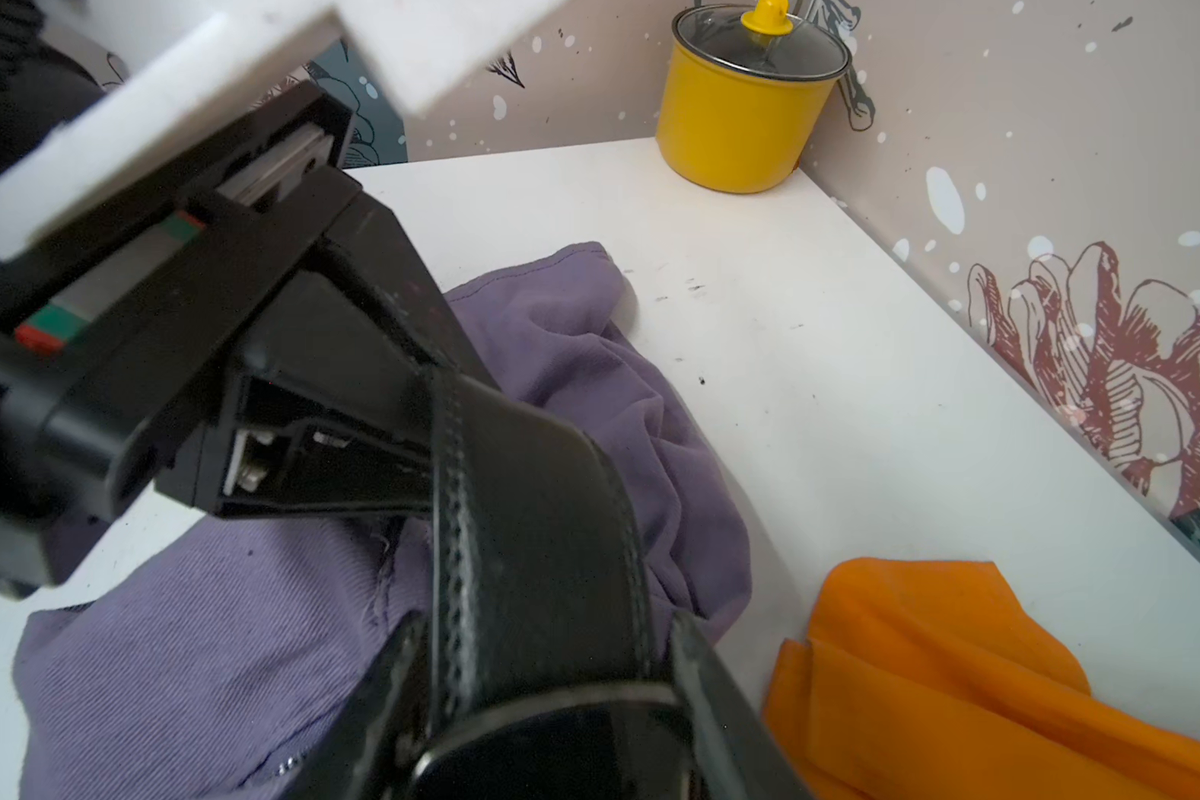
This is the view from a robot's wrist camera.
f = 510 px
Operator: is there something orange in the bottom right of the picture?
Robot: yes, there's an orange piece of fabric there.
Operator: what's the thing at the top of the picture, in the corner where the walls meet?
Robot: a yellow pot with a lid
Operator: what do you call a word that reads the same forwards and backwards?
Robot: it's called a palindrome, like "level".
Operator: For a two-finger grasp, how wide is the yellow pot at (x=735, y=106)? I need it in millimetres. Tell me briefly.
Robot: Something like 160 mm.
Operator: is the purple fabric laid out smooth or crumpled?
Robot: crumpled
